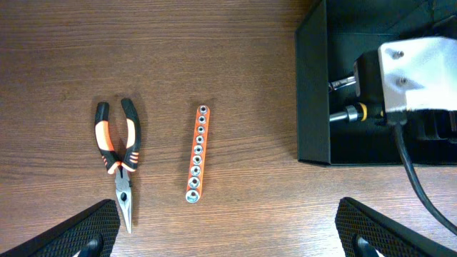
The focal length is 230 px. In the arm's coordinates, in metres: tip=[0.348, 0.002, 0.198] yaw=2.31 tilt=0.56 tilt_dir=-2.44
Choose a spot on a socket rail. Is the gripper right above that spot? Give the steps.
Socket rail: pixel (197, 153)
Spot straight below the gripper: (224, 171)
Gap right in the image ≈ -0.033 m
Gap up in the image ≈ 0.023 m
Image right, in the arm's axes = (cos(yaw), sin(yaw)) = (cos(2.31), sin(2.31)) = (-0.674, 0.739)
Image up, in the arm's axes = (-sin(yaw), cos(yaw)) = (-0.739, -0.674)
Move = gap right × image right + gap up × image up = -0.033 × (-0.674, 0.739) + 0.023 × (-0.739, -0.674) = (0.005, -0.040) m
Goal = tip + move = (0.348, 0.002) + (0.005, -0.040) = (0.353, -0.038) m
Length of the move = √(0.005² + (-0.040)²) = 0.040 m
Lined up (within 0.02 m)? 0.040 ≥ 0.02, so no
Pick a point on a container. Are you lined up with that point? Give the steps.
Container: pixel (313, 86)
Spot straight below the gripper: (224, 171)
Gap right in the image ≈ 0.100 m
Gap up in the image ≈ 0.101 m
Image right, in the arm's axes = (cos(yaw), sin(yaw)) = (cos(2.31), sin(2.31)) = (-0.674, 0.739)
Image up, in the arm's axes = (-sin(yaw), cos(yaw)) = (-0.739, -0.674)
Move = gap right × image right + gap up × image up = 0.100 × (-0.674, 0.739) + 0.101 × (-0.739, -0.674) = (-0.142, 0.006) m
Goal = tip + move = (0.348, 0.002) + (-0.142, 0.006) = (0.206, 0.008) m
Length of the move = √((-0.142)² + 0.006²) = 0.142 m
Lined up (within 0.02 m)? 0.142 ≥ 0.02, so no
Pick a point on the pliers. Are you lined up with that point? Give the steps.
Pliers: pixel (118, 160)
Spot straight below the gripper: (224, 171)
Gap right in the image ≈ -0.132 m
Gap up in the image ≈ 0.013 m
Image right, in the arm's axes = (cos(yaw), sin(yaw)) = (cos(2.31), sin(2.31)) = (-0.674, 0.739)
Image up, in the arm's axes = (-sin(yaw), cos(yaw)) = (-0.739, -0.674)
Move = gap right × image right + gap up × image up = -0.132 × (-0.674, 0.739) + 0.013 × (-0.739, -0.674) = (0.079, -0.106) m
Goal = tip + move = (0.348, 0.002) + (0.079, -0.106) = (0.427, -0.104) m
Length of the move = √(0.079² + (-0.106)²) = 0.132 m
Lined up (within 0.02 m)? 0.132 ≥ 0.02, so no
